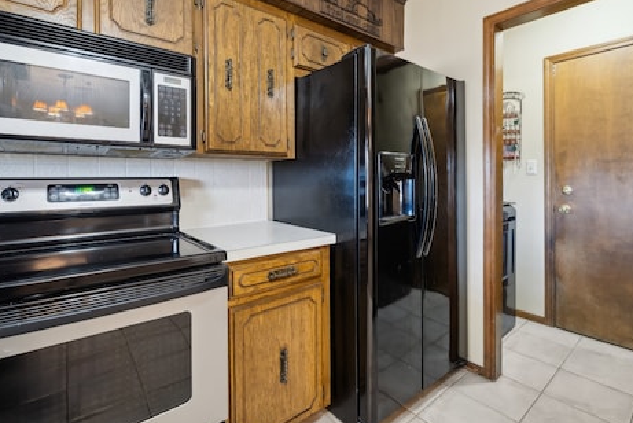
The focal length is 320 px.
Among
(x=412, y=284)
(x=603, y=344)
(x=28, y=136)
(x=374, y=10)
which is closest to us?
(x=28, y=136)

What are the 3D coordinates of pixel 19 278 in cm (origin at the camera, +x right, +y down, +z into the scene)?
(-80, 17, 87)

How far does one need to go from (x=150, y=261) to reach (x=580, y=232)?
9.49 ft

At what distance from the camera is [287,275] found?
4.66ft

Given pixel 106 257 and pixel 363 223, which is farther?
pixel 363 223

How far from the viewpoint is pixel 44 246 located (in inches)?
47.3

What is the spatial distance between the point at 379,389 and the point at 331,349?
0.27 metres

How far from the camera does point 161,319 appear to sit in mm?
1064

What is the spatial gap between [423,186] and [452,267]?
0.58 metres

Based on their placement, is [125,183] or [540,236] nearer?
[125,183]

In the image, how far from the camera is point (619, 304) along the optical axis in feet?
7.69

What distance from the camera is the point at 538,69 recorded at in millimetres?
2546

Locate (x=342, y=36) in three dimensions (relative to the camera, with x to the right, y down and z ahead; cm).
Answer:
(17, -115, 198)

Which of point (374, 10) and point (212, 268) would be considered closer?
point (212, 268)

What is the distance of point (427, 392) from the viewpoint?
1.91 m

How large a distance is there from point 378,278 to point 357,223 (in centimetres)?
27

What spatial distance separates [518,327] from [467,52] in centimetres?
218

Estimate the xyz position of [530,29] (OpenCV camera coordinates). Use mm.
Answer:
(1780, -1522, 2530)

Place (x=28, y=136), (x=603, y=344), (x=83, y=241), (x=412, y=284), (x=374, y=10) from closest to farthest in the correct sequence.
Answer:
(x=28, y=136) → (x=83, y=241) → (x=412, y=284) → (x=374, y=10) → (x=603, y=344)

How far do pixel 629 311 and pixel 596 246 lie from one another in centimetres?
45

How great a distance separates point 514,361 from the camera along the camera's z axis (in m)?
2.19

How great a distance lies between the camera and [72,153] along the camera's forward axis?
4.48 ft

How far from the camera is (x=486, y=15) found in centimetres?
182
